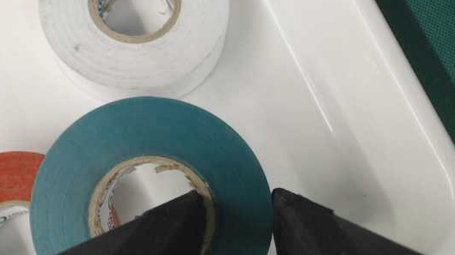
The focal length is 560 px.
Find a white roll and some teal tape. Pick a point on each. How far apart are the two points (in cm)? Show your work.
White roll: at (163, 63), depth ≈ 22.1 cm
Teal tape: at (215, 142), depth ≈ 15.3 cm
Offset across the image ≈ 4.4 cm
Depth offset = 22.1 - 15.3 = 6.8 cm
Straight-line distance = √(offset across the image² + depth offset²) = √(4.4² + 6.8²) = 8.1 cm
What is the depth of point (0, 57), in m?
0.24
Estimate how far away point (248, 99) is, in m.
0.24
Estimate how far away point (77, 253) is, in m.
0.10
